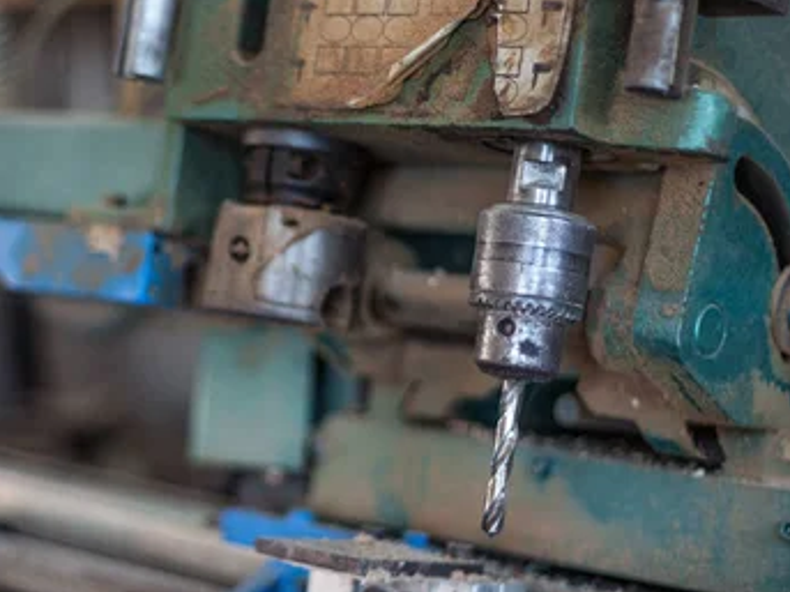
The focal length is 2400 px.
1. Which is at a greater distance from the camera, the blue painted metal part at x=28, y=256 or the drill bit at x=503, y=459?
The blue painted metal part
